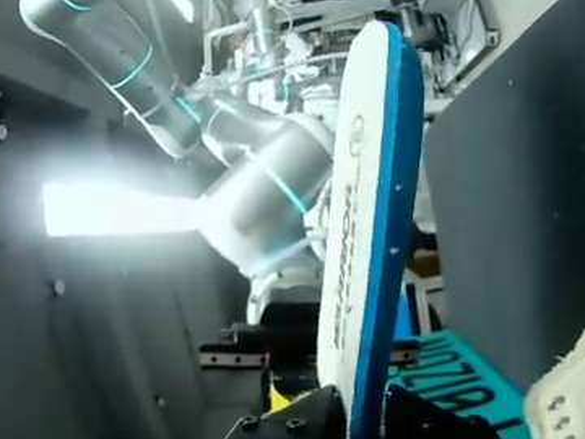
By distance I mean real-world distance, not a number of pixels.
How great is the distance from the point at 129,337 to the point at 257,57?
266.4 centimetres

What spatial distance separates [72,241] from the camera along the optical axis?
263.5 centimetres

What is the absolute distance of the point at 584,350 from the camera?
104mm

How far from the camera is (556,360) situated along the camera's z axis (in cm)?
22.4

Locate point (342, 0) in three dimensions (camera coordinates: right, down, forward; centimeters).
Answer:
(21.9, -136.2, 179.8)

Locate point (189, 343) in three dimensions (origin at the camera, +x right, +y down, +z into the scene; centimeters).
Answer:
(-158.7, 174.6, 468.1)

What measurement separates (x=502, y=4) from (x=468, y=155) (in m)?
1.452

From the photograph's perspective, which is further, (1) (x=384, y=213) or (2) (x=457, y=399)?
(2) (x=457, y=399)

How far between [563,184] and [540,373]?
198 millimetres

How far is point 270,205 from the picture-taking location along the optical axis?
0.347 meters

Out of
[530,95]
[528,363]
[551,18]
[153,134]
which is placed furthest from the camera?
[153,134]

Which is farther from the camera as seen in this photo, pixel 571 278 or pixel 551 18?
pixel 571 278

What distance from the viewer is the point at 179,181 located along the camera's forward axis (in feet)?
17.043

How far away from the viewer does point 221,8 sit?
6038mm

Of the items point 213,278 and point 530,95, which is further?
point 213,278

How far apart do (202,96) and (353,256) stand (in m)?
0.597

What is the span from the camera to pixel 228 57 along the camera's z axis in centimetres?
207.3

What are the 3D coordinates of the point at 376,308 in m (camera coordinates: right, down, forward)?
(0.020, 0.021, 0.077)

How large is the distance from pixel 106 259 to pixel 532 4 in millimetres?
3590

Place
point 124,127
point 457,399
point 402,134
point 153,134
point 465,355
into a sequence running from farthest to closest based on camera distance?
1. point 124,127
2. point 153,134
3. point 465,355
4. point 457,399
5. point 402,134

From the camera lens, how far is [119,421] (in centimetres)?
261.7

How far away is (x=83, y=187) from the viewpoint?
1.932 metres

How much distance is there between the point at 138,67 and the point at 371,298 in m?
0.576
